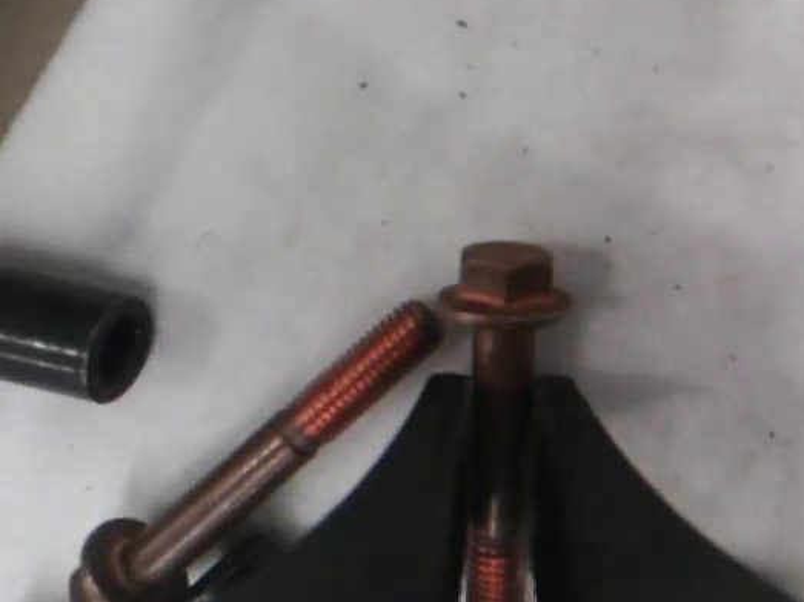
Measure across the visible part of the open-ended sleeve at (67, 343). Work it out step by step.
Actual span ≈ 1.8 cm
Opposite edges: (58, 391), (81, 280)
Span in pixels = √((81 − 58)² + (391 − 280)²) = 113 px
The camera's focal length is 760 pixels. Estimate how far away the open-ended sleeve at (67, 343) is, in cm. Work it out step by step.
Depth = focal length × actual span ÷ span in pixels = 760 × 1.8 ÷ 113 = 12.1 cm
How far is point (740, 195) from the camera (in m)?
0.120
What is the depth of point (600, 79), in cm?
12.0
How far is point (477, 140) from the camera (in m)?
0.123
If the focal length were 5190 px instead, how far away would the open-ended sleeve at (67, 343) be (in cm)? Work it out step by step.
Depth = focal length × actual span ÷ span in pixels = 5190 × 1.8 ÷ 113 = 82.7 cm
